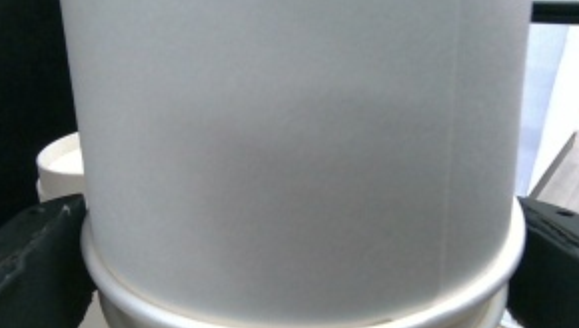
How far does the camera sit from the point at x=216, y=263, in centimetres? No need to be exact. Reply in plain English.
5 cm.
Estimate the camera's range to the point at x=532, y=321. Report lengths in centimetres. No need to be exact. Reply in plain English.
The depth is 8 cm.
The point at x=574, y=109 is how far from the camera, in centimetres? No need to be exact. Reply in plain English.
195 cm or so.
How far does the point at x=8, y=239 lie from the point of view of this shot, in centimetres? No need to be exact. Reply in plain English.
7 cm.
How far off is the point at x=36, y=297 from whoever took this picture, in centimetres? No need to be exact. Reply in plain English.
7 cm, roughly.
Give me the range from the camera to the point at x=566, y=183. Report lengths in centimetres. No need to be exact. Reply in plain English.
187 cm, roughly.
